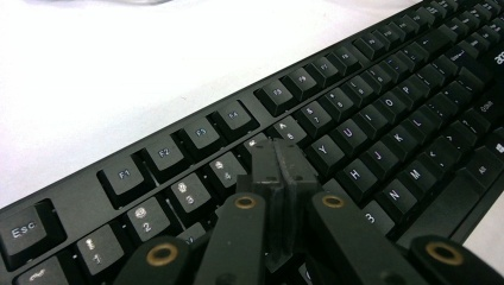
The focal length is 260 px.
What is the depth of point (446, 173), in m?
0.14
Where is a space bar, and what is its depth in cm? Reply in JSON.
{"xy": [443, 215], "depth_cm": 12.5}
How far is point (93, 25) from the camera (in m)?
0.18
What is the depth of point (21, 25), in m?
0.17
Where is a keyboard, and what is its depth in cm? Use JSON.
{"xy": [385, 105], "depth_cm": 15.0}
